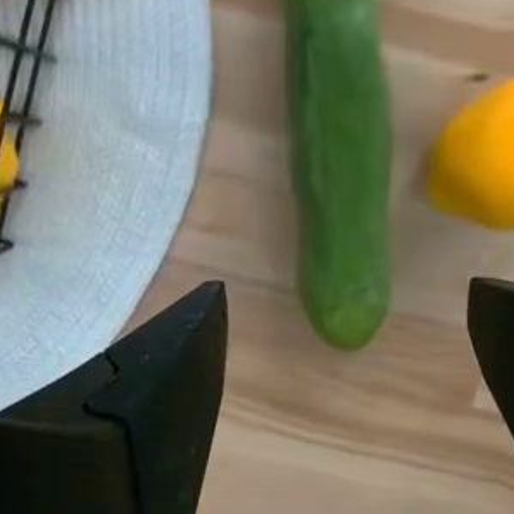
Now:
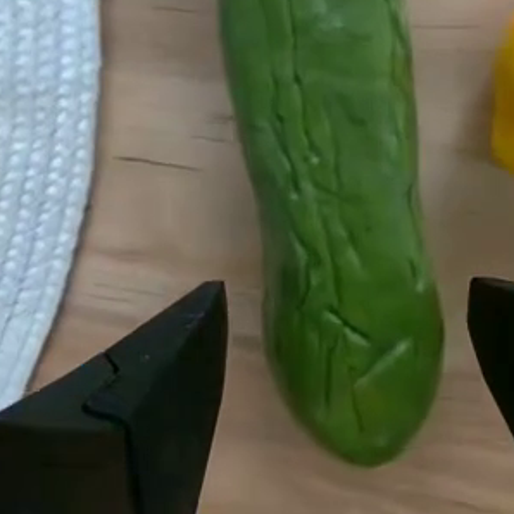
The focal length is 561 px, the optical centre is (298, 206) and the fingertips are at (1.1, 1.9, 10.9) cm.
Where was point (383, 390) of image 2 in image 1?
[359, 311]
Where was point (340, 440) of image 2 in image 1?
[335, 334]
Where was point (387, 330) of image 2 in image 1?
[364, 283]
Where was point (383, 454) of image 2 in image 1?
[356, 344]
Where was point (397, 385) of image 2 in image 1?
[366, 310]
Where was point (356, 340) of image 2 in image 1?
[349, 285]
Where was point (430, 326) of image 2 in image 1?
[384, 284]
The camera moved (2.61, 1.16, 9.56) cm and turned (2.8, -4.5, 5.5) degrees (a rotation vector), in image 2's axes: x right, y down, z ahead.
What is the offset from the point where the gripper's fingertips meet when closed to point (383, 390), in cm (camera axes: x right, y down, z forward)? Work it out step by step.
Same point in image 1: (359, 311)
Lens distortion: small
With the camera's turn undone = (359, 311) rotated by (-2.8, 4.5, -5.5) degrees = (416, 332)
Shift in y = 332 − 390 = -58 px
Pixels from centre = 332 − 206 = 126 px
Depth = (focal length × move down − pixels from centre × move ahead) / shift = (561 × 1.16 − 126 × 9.56) / (-58) = (650.76 − 1204.56) / (-58) = -553.8 / (-58) = 9.5 cm
Right of the camera = (x − centre x) × depth / focal length = (383 − 298) × 9.5 / 561 = 1.4 cm
Down from the camera = (y − centre y) × depth / focal length = (390 − 206) × 9.5 / 561 = 3.1 cm
Offset = (right, down, depth) − fingertips = (1.4, 3.1, 9.5) − (1.1, 1.9, 10.9) = (0.3, 1.2, -1.4) cm
Between the fingers? yes
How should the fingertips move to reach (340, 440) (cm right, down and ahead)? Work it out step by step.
Same point in image 1: (335, 334)
Lens distortion: small
With the camera's turn undone = (335, 334) rotated by (-2.8, 4.5, -5.5) degrees = (394, 358)
Shift in y = 358 − 440 = -82 px
Pixels from centre = 358 − 206 = 152 px
Depth = (focal length × move down − pixels from centre × move ahead) / shift = (561 × 1.16 − 152 × 9.56) / (-82) = (650.76 − 1453.12) / (-82) = -802.36 / (-82) = 9.8 cm
Right of the camera = (x − centre x) × depth / focal length = (340 − 298) × 9.8 / 561 = 0.7 cm
Down from the camera = (y − centre y) × depth / focal length = (440 − 206) × 9.8 / 561 = 4.1 cm
Offset = (right, down, depth) − fingertips = (0.7, 4.1, 9.8) − (1.1, 1.9, 10.9) = (-0.4, 2.2, -1.1) cm
Between the fingers? maybe
